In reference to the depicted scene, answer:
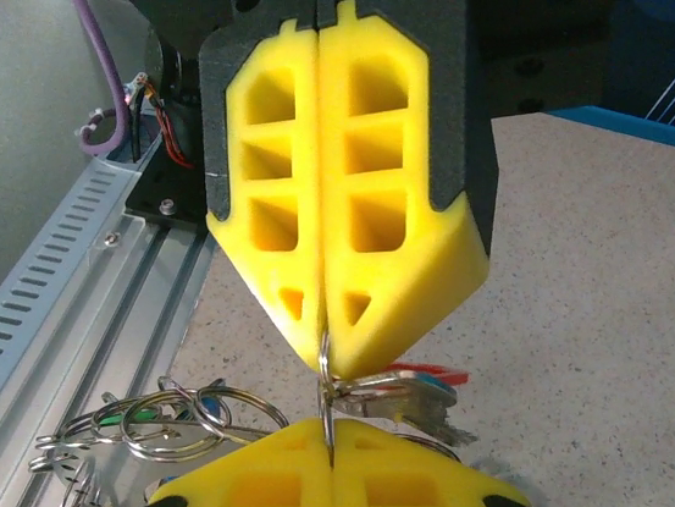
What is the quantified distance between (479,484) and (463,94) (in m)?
0.058

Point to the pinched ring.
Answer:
[325,384]

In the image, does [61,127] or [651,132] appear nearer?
[61,127]

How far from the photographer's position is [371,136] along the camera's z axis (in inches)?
3.30

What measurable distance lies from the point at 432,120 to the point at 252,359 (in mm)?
272

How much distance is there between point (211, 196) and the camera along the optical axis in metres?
0.095

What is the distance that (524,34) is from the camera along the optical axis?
0.360 feet

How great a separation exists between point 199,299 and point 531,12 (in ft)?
0.958

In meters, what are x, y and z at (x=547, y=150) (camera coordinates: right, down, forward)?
(0.253, -0.124, 0.583)

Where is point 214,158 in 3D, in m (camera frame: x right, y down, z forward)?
(-0.024, -0.019, 0.095)

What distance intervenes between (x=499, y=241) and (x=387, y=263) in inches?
15.76

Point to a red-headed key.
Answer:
(451, 375)

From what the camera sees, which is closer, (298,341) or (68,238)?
(298,341)

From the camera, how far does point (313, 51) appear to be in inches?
3.41

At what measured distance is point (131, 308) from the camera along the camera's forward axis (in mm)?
329

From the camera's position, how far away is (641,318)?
1.395ft

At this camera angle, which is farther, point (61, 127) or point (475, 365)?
point (61, 127)

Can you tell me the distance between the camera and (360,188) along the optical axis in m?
0.083

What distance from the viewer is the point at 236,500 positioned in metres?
0.067
